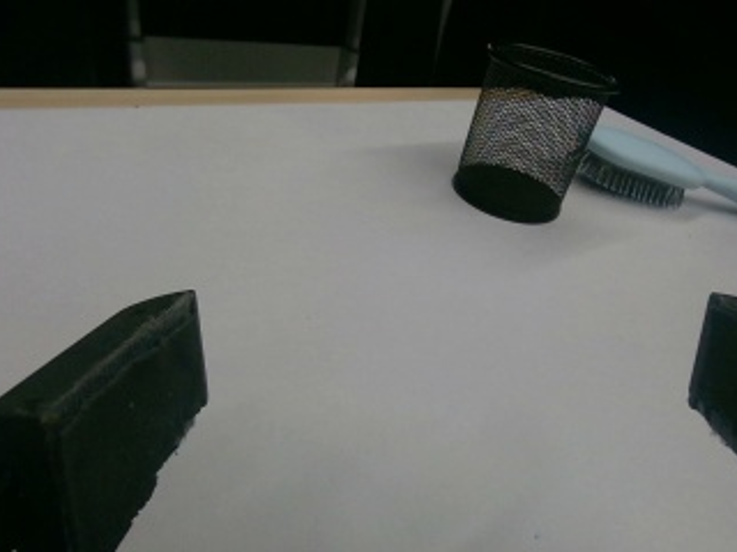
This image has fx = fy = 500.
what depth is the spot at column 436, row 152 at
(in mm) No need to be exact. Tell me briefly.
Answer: Maybe 425 millimeters.
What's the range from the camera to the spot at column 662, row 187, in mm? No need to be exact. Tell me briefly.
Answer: Roughly 408 millimeters from the viewpoint.
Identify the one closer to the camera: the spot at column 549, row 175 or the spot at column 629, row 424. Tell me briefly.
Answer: The closer one is the spot at column 629, row 424.
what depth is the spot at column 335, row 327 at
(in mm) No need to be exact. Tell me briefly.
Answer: It's roughly 231 millimeters from the lens.
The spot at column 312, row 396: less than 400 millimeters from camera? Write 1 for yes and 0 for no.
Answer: 1
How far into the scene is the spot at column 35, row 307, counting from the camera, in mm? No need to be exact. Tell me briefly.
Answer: Its depth is about 213 millimeters.
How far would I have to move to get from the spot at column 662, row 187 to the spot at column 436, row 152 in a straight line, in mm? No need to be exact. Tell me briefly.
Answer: They're about 195 millimeters apart.
